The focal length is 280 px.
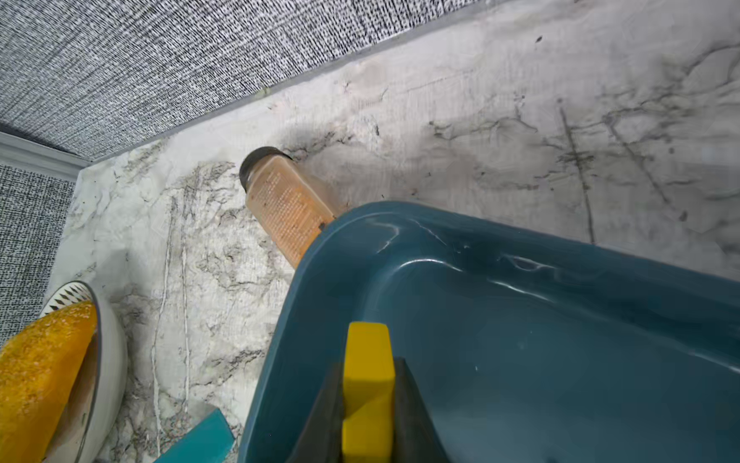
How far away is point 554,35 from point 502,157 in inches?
2.97

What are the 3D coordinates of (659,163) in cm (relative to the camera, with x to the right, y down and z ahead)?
(13.7, -3.0, 13.2)

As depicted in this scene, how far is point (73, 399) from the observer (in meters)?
0.326

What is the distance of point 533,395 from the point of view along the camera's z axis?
0.138 meters

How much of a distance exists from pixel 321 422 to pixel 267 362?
7.5cm

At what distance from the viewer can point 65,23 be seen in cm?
26.0

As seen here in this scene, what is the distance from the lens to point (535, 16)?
0.171 m

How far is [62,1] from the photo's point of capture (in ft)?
0.781

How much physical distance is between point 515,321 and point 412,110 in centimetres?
14.2

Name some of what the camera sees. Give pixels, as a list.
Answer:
- seemingly bare teal bin (412, 217)

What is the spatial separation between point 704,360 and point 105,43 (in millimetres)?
486

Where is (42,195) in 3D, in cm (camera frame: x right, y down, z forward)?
(-59.0, -6.0, 50.1)

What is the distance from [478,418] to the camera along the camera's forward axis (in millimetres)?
146

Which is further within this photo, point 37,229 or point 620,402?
point 37,229

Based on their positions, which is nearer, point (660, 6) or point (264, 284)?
point (660, 6)

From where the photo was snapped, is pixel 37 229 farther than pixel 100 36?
Yes

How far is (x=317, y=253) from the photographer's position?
0.137 meters

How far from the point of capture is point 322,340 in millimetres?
154
